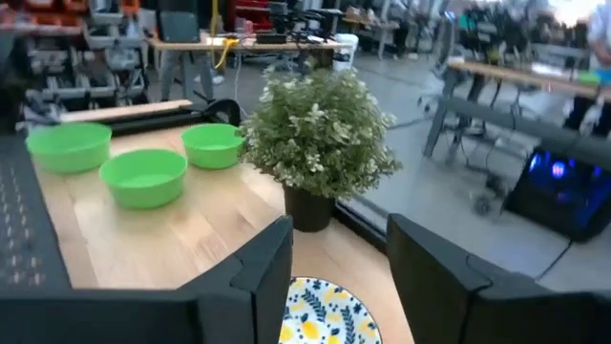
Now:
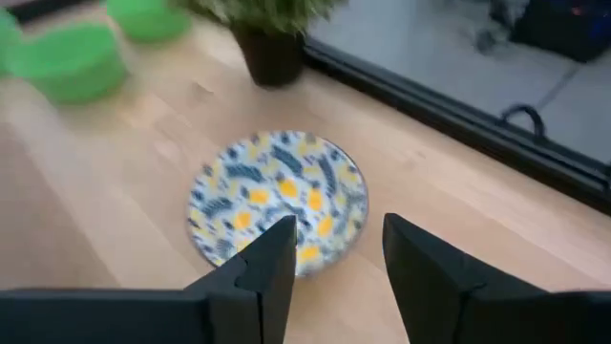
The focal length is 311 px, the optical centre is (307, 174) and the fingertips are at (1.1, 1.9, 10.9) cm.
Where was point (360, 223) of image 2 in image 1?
out of view
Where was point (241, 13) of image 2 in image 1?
[301, 183]
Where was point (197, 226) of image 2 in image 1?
out of view
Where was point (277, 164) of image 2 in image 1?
[305, 306]
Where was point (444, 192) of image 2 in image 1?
out of view
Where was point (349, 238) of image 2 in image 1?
out of view
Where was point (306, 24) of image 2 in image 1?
[346, 196]
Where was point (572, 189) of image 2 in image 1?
out of view
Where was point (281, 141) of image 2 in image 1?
[312, 287]
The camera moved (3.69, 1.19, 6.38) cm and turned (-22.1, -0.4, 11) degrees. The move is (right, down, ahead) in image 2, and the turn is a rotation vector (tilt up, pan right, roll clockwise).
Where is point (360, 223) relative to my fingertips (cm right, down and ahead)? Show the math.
Match in image 1: out of view, so can't triangulate
Depth by eye ≈ 19.5 cm
Right of the camera = (x - centre x) · depth / focal length = (360 - 307) · 19.5 / 311 = 3.3 cm
Down from the camera = (y - centre y) · depth / focal length = (223 - 174) · 19.5 / 311 = 3.1 cm
From the fingertips = (right, down, depth) - fingertips = (3.3, 3.1, 19.5) - (1.1, 1.9, 10.9) = (2.2, 1.2, 8.6) cm
If I closed now, would that point be between the fingertips? no
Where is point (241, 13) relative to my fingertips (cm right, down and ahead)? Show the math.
Match in image 1: (301, 183)
Lens distortion: small
Corrected for the turn = (301, 183) rotated by (22.1, 0.4, -11) degrees = (293, 60)
Disparity in x = 293 - 241 = 52 px
Pixels from centre = 293 - 307 = -14 px
Depth = (focal length · move right - pixels from centre · move ahead) / disparity = (311 · 3.69 - (-14) · 6.38) / 52 = (1147.59 - (-89.32)) / 52 = 1236.91 / 52 = 23.8 cm
Right of the camera = (x - centre x) · depth / focal length = (241 - 307) · 23.8 / 311 = -5.1 cm
Down from the camera = (y - centre y) · depth / focal length = (13 - 174) · 23.8 / 311 = -12.3 cm
From the fingertips = (right, down, depth) - fingertips = (-5.1, -12.3, 23.8) - (1.1, 1.9, 10.9) = (-6.2, -14.2, 12.9) cm
If I closed now, would that point be between the fingertips? no
